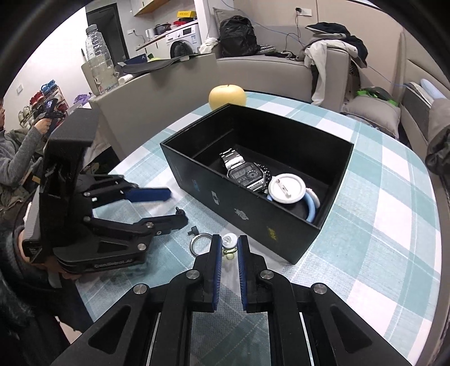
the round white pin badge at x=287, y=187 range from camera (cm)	18.6
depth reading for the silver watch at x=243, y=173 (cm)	19.5
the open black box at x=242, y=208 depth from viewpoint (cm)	14.1
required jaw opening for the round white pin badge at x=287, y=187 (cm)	4.3
